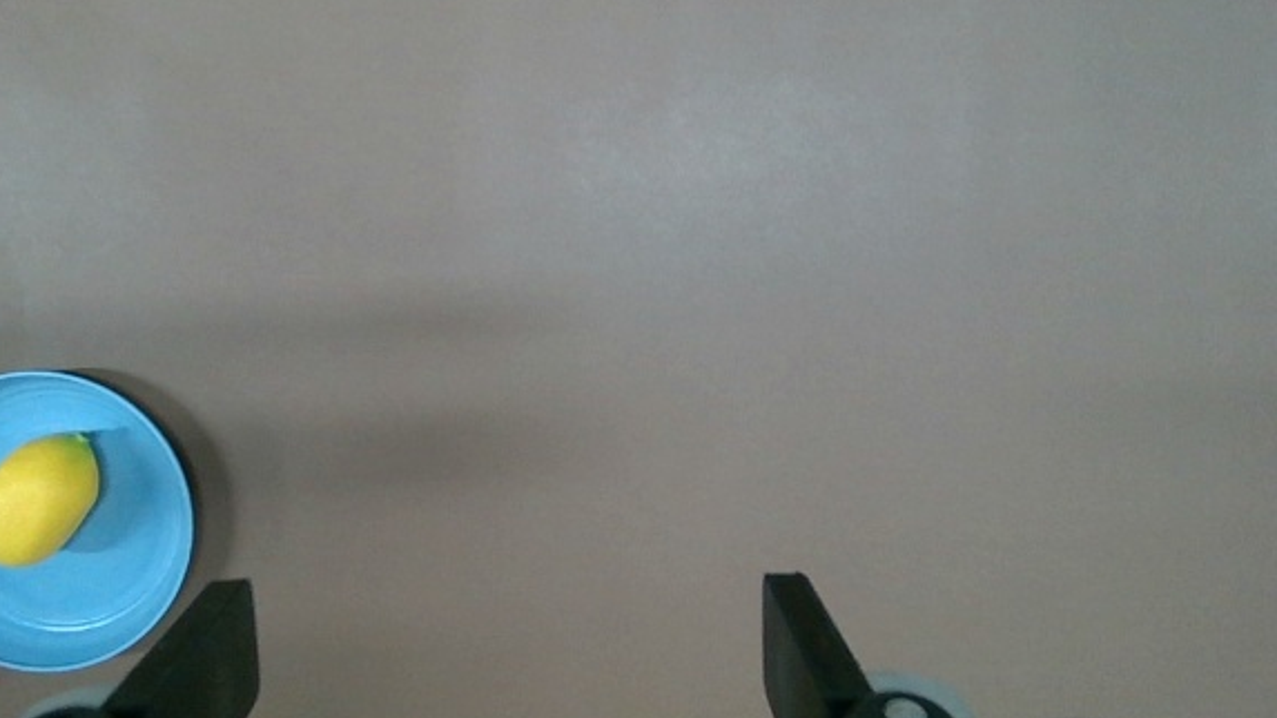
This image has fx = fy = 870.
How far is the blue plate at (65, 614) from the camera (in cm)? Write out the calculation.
Actual size ~ 19.6 cm
Edge pixels: (40, 373), (40, 670)
Apparent size = 670 - 373 = 297 px
Depth = focal length * actual size / apparent size = 870 * 19.6 / 297 = 57.4 cm
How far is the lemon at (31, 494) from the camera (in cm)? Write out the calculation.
Actual size ~ 6.0 cm
Edge pixels: (0, 463), (71, 534)
Apparent size = sqrt((71 - 0)**2 + (534 - 463)**2) = 100 px
Depth = focal length * actual size / apparent size = 870 * 6.0 / 100 = 52.2 cm
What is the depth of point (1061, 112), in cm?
55.0
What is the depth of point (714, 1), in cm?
55.0
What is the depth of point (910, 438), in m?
0.565
